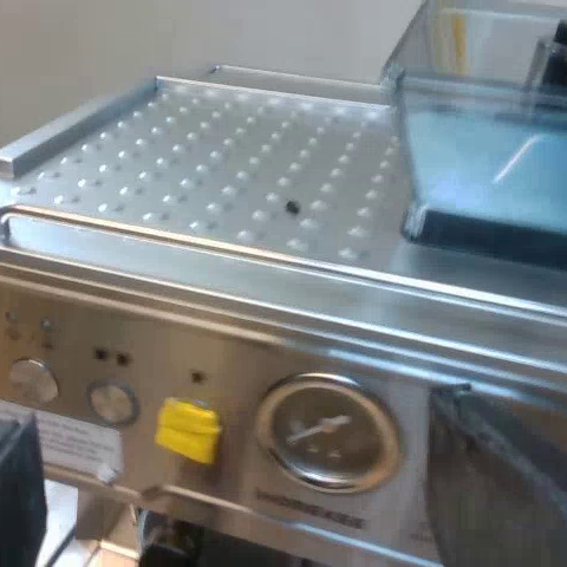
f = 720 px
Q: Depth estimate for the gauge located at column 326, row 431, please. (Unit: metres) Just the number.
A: 0.225
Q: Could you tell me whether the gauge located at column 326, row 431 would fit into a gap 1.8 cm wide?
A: no
